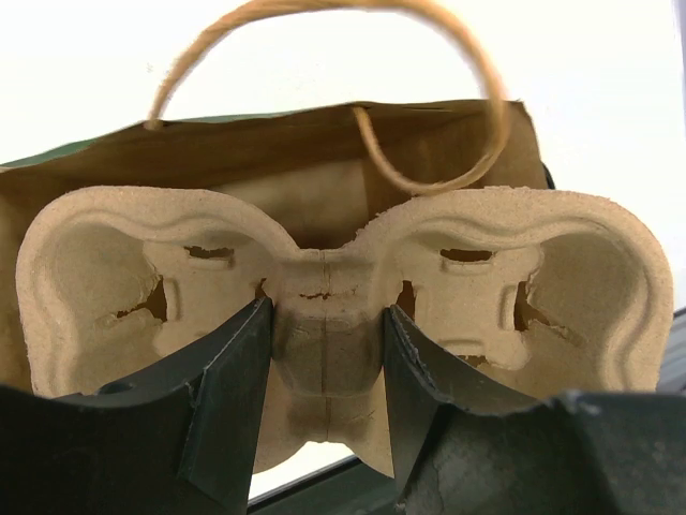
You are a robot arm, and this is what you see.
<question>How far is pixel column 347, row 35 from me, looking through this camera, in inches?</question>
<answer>16.4 in, roughly.</answer>
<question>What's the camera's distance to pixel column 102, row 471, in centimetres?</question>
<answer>Approximately 5.2 cm.</answer>
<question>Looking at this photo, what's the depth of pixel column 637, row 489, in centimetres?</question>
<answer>The depth is 2.8 cm.</answer>
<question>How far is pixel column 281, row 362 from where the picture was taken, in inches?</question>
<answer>The depth is 5.5 in.</answer>
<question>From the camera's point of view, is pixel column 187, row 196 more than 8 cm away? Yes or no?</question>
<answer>Yes</answer>
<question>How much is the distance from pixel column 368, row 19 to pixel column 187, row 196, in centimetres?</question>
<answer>I'd say 37.2 cm.</answer>
